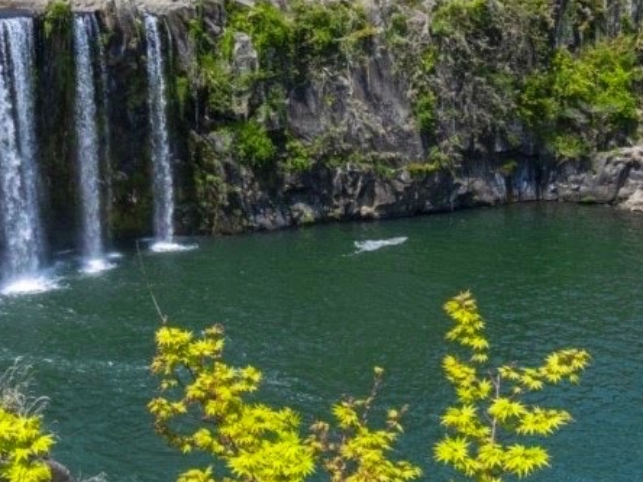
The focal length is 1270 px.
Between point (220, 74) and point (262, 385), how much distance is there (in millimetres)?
18800

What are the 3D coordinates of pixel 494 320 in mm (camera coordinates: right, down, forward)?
(4827, 2230, 35919)

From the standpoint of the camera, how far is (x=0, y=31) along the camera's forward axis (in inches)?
1604

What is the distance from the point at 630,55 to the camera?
177ft

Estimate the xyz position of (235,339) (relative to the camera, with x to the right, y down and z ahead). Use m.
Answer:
(-2.29, 2.61, 33.56)

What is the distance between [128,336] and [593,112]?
26.3 m

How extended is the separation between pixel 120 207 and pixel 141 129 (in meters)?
2.89

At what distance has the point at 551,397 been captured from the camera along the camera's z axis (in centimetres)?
2907

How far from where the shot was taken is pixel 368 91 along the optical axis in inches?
1913

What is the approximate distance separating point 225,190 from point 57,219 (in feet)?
21.8

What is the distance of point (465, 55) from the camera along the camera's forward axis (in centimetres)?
5026

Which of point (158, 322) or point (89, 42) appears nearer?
point (158, 322)

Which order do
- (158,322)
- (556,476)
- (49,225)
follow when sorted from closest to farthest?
(556,476), (158,322), (49,225)

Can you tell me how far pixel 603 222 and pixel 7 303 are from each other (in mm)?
23246

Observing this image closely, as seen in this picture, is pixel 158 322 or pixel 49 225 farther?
pixel 49 225

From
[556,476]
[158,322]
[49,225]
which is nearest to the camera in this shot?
[556,476]

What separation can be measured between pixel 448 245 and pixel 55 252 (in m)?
13.6

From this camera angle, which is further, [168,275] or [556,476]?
[168,275]

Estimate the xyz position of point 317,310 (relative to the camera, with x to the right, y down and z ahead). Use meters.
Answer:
(-0.11, 2.01, 36.76)

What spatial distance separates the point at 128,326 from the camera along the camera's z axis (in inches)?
1366

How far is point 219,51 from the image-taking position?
46172 mm

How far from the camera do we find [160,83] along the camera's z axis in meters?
45.1

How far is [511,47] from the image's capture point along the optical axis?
51.5 m
